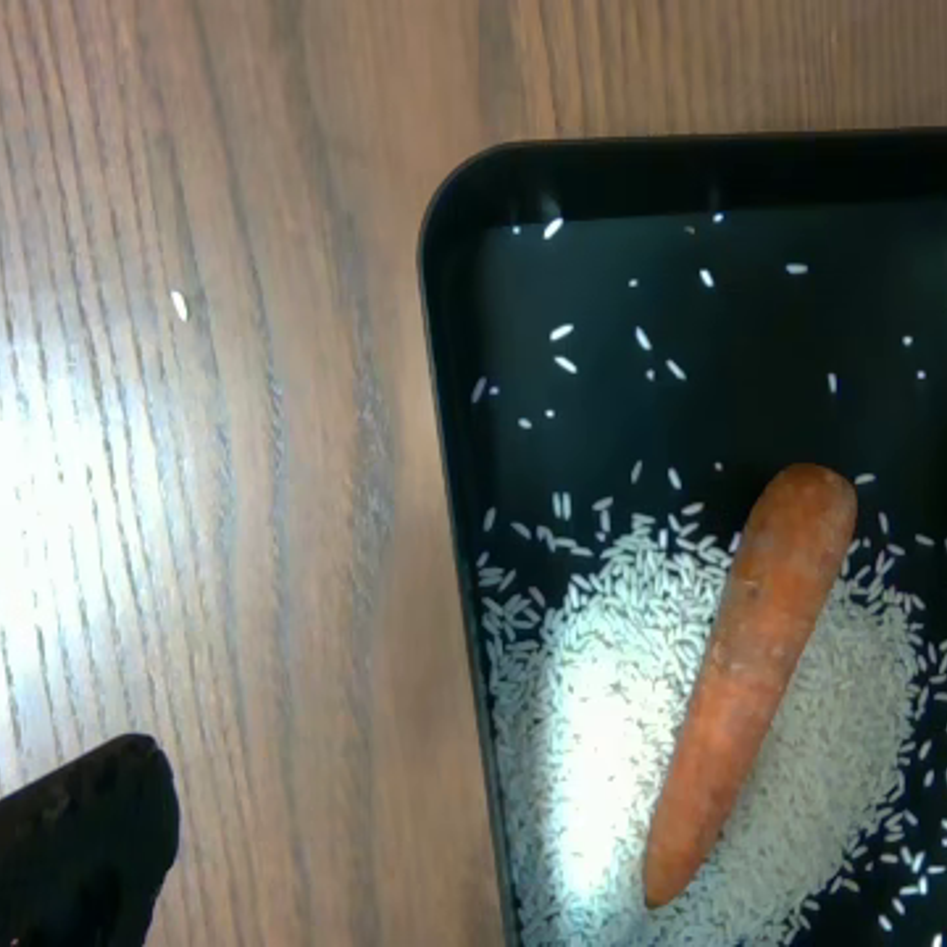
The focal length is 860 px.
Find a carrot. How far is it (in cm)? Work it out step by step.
Position in the image: (793, 548)
Edges: (701, 674), (778, 702)
Size in pixels = √((778 - 701)² + (702 - 674)²) = 82 px
Real size ≈ 2.1 cm
Distance = focal length × real size / size in pixels = 860 × 2.1 / 82 = 22.0 cm
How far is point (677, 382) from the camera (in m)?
0.238
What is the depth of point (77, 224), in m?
0.201
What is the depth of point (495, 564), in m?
0.230
